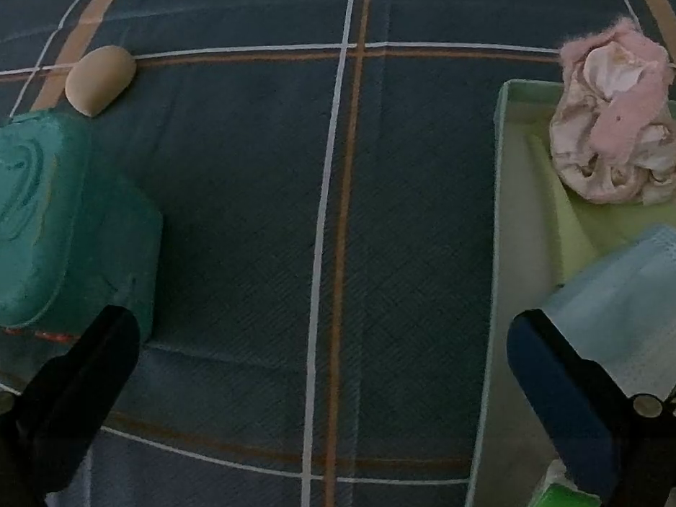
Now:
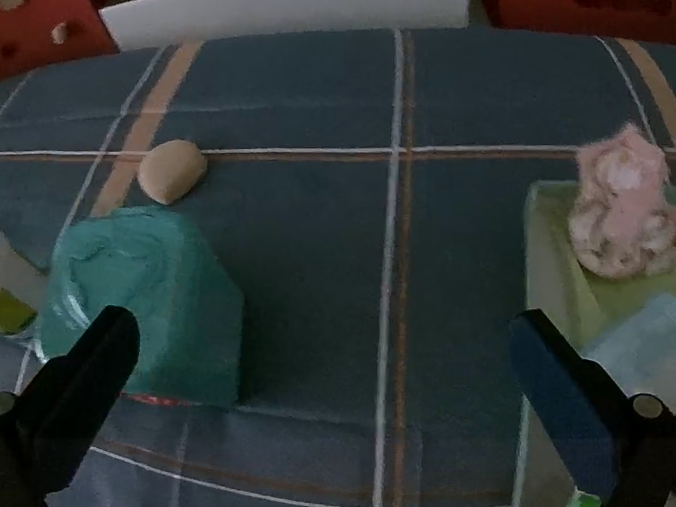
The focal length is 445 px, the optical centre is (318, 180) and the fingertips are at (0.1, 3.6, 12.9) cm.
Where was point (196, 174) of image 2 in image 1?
[123, 80]
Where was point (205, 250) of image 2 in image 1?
[99, 158]
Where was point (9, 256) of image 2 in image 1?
out of view
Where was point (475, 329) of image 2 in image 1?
[429, 256]
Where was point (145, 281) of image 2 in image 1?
[18, 194]
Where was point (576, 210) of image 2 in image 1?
[558, 117]
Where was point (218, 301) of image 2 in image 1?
[125, 220]
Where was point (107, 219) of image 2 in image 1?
[0, 128]
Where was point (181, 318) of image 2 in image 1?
[52, 237]
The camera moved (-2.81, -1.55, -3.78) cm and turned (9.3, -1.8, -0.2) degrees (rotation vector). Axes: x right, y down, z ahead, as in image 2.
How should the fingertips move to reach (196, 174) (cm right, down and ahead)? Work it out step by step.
Match in image 1: (123, 80)
Lens distortion: too large to triangulate
Estimated depth ≈ 29.8 cm
Right of the camera ≈ -8.4 cm
Down from the camera ≈ -0.4 cm
Offset = (right, down, depth) - fingertips = (-8.4, -0.4, 29.8) - (0.1, 3.6, 12.9) = (-8.5, -4.0, 16.9) cm
Between the fingers? no
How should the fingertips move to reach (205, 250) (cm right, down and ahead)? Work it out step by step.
Match in image 1: (99, 158)
Lens distortion: too large to triangulate
Estimated depth ≈ 18.9 cm
Right of the camera ≈ -4.9 cm
Down from the camera ≈ 3.1 cm
Offset = (right, down, depth) - fingertips = (-4.9, 3.1, 18.9) - (0.1, 3.6, 12.9) = (-5.0, -0.5, 6.0) cm
Between the fingers? no
